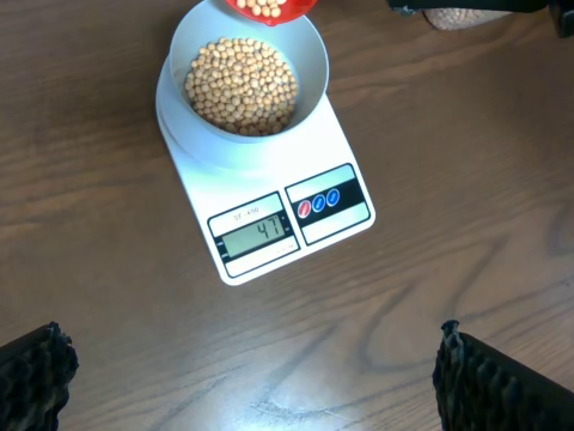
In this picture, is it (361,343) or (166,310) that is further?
(361,343)

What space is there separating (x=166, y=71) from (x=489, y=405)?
0.961 feet

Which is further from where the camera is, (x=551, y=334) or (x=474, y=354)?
(x=551, y=334)

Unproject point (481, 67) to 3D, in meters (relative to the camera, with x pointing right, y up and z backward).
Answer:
(0.210, 0.161, -0.435)

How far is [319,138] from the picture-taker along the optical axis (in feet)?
1.164

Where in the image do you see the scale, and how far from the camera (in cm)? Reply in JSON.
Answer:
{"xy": [230, 180], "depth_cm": 33.0}

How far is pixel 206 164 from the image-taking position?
0.316m

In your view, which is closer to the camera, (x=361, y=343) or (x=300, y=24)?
(x=300, y=24)

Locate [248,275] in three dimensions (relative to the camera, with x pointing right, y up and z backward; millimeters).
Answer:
(-34, -51, -331)

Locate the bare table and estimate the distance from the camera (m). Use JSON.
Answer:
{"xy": [14, 180], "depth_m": 0.313}

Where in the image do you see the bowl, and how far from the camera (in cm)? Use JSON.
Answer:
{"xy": [317, 73], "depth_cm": 30.7}

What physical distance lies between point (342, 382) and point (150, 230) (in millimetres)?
218

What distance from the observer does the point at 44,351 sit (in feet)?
0.274

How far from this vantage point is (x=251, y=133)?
31.3 centimetres

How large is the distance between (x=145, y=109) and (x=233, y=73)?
0.308 ft

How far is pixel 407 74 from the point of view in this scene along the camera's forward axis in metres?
0.413

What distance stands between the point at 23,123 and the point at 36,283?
0.456 feet

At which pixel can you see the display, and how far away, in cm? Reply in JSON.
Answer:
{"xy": [257, 230], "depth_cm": 33.5}

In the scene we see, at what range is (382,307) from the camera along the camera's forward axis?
36.9 centimetres

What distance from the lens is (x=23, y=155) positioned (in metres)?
0.317

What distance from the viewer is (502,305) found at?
0.398 m
